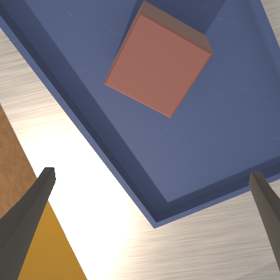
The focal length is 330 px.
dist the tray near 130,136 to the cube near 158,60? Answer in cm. 10.8 cm.
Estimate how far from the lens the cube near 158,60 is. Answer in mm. 223 mm.
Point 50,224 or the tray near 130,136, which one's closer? The tray near 130,136.
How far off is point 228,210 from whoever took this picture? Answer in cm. 35.7 cm.
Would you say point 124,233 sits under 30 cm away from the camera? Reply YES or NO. NO.
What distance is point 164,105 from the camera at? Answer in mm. 239 mm.
